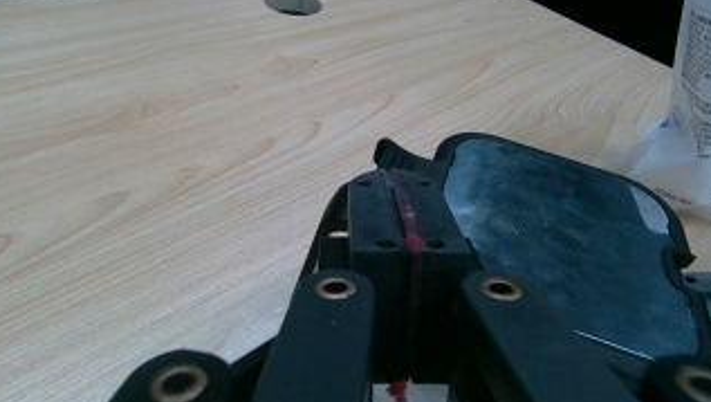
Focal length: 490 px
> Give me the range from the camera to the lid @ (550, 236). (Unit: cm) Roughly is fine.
Somewhere near 11 cm.
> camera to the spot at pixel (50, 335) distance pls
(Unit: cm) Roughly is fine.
Roughly 17 cm.
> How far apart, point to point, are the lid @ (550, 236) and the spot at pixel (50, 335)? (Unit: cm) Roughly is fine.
I'd say 17 cm.
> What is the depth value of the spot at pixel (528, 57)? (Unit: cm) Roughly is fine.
The spot at pixel (528, 57) sits about 41 cm away.
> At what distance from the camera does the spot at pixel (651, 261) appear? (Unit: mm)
110 mm from the camera.
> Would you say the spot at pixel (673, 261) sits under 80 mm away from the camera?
No
